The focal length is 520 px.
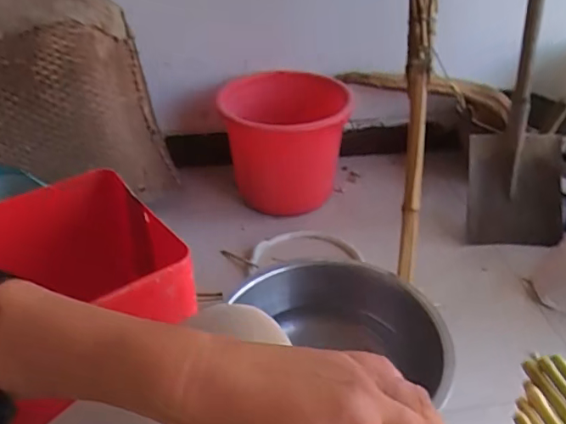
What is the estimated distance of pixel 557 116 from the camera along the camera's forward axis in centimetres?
130.7

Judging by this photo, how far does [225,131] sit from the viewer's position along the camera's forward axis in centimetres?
132.3

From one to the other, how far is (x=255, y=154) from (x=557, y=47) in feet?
2.666

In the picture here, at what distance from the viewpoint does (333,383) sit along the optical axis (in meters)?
0.245

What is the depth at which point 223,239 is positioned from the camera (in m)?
1.218

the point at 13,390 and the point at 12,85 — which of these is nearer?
the point at 13,390

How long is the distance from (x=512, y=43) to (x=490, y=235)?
55.9cm

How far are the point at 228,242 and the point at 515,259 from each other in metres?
0.654

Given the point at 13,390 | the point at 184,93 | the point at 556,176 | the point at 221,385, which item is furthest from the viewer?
the point at 184,93

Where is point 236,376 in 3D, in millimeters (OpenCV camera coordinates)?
(-21, 74, 235)

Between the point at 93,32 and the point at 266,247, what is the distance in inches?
24.00

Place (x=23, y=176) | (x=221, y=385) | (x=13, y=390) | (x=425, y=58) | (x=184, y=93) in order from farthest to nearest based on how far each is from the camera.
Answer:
1. (x=184, y=93)
2. (x=23, y=176)
3. (x=425, y=58)
4. (x=13, y=390)
5. (x=221, y=385)

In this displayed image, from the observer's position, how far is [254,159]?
4.145 ft

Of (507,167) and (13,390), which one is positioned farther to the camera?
(507,167)

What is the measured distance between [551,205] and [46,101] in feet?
4.075

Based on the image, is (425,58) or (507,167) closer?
(425,58)

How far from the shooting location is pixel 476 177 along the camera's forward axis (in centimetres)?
130.3

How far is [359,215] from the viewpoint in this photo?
1.377m

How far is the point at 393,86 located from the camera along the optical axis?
145.2 centimetres

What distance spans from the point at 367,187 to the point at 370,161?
0.119m

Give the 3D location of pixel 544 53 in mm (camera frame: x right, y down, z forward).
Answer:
(661, -403, 1324)

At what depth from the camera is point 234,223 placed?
1271mm

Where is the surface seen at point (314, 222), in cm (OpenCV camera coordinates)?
(7.9, 2.7, 131.7)
